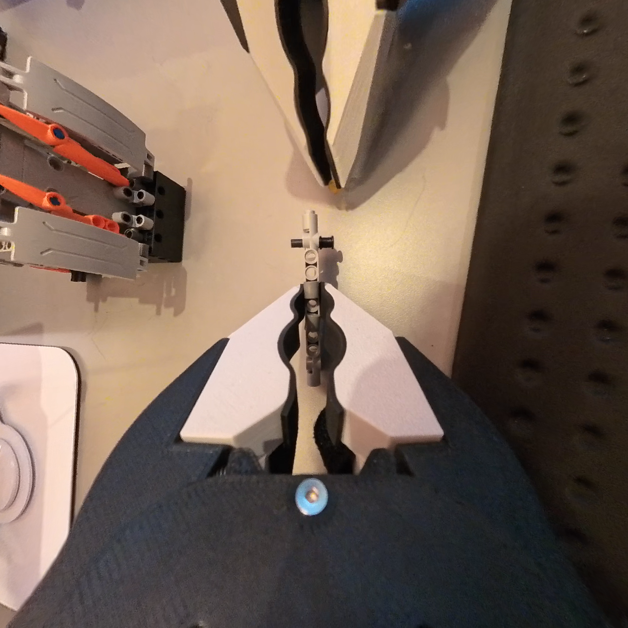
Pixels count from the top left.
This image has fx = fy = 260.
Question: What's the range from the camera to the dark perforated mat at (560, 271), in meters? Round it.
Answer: 0.11

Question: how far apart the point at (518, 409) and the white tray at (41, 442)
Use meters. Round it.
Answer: 0.35

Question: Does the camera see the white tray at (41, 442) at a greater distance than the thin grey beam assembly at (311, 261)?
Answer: yes

